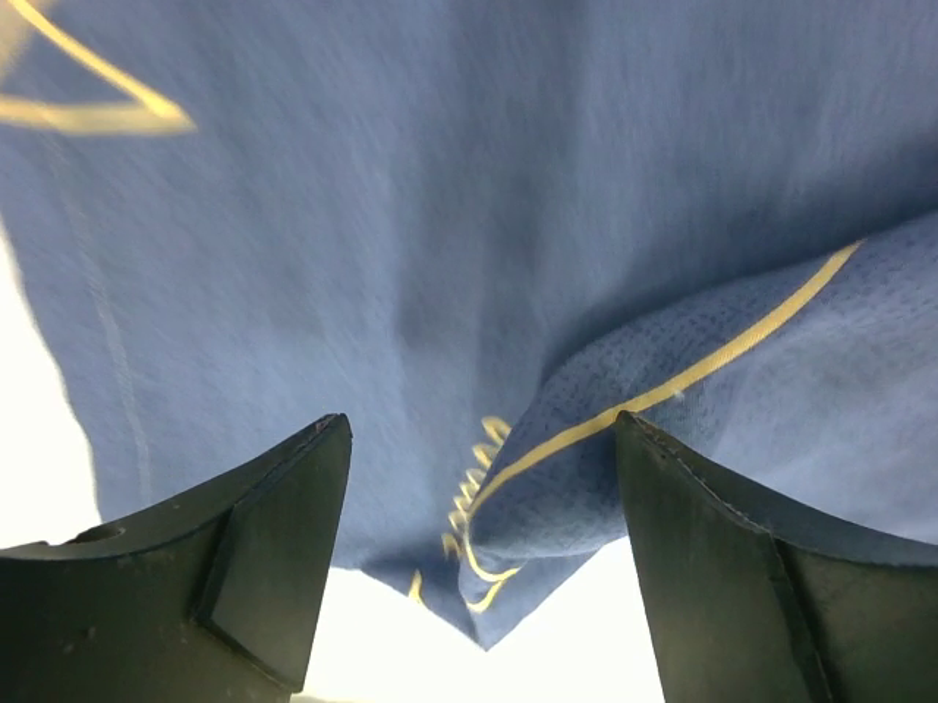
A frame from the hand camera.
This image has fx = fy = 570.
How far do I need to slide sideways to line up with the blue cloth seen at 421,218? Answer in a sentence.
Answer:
It comes to 1.5 cm to the left.
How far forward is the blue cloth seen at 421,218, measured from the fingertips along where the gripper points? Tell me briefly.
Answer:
3.6 cm.
